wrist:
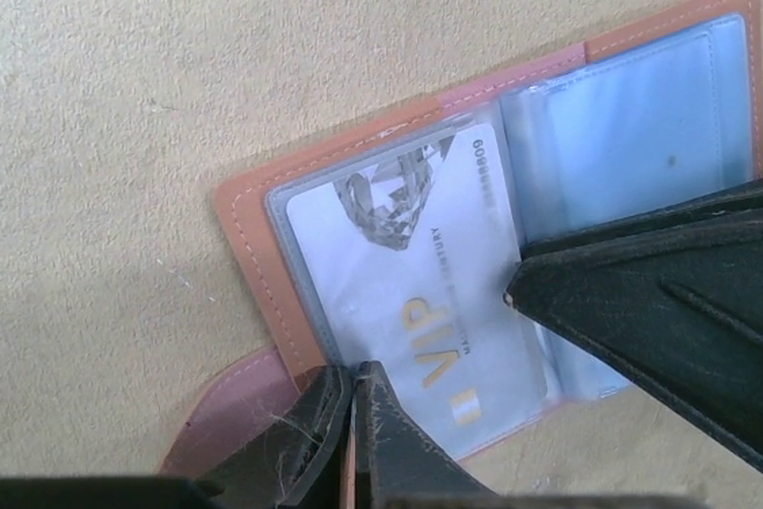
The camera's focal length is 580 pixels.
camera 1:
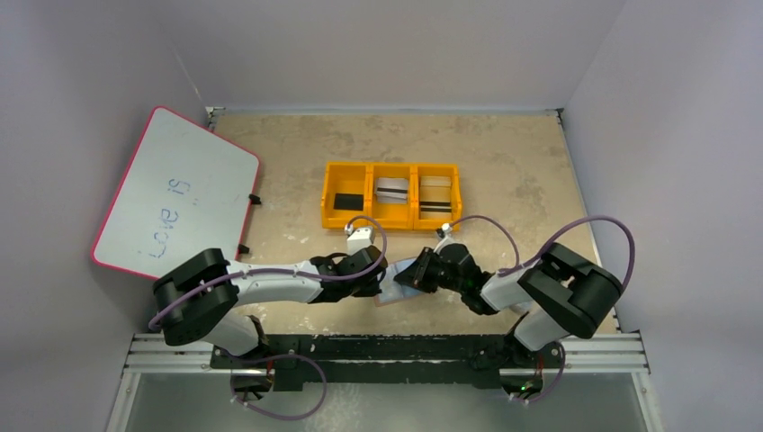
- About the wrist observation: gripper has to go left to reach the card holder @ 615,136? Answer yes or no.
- No
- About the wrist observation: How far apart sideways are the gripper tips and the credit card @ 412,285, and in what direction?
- Right 1.5 centimetres
